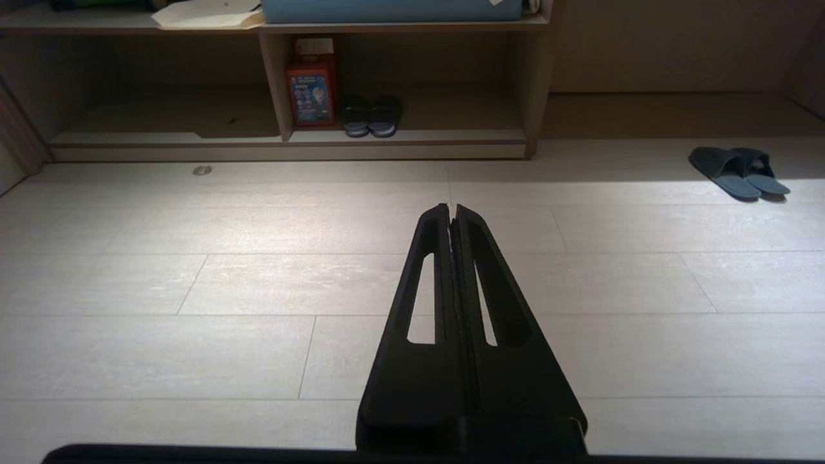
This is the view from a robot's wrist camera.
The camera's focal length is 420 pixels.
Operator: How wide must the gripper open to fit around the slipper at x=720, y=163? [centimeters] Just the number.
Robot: 11.5
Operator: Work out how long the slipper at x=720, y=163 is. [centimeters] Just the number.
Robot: 23.5
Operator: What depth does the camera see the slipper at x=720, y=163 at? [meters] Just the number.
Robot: 1.306
